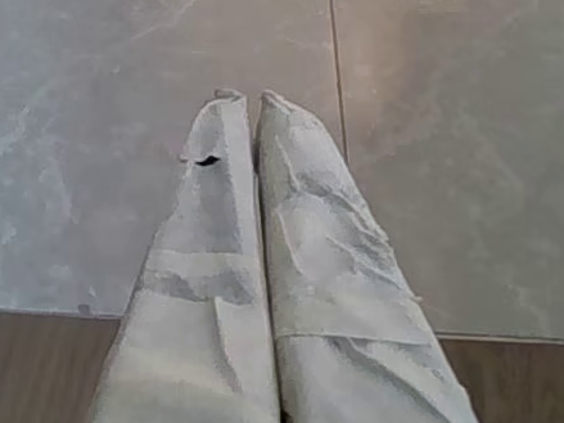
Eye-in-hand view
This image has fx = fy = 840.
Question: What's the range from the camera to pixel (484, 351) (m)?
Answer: Its depth is about 0.876 m.

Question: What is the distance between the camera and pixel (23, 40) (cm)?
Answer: 112.1 cm.

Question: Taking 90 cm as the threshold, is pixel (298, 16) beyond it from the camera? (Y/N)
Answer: Y

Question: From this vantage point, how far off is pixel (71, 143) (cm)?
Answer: I'd estimate 100.2 cm.

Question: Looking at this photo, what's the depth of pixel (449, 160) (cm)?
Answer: Its depth is about 104.5 cm.

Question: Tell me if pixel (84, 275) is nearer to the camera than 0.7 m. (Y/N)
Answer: N

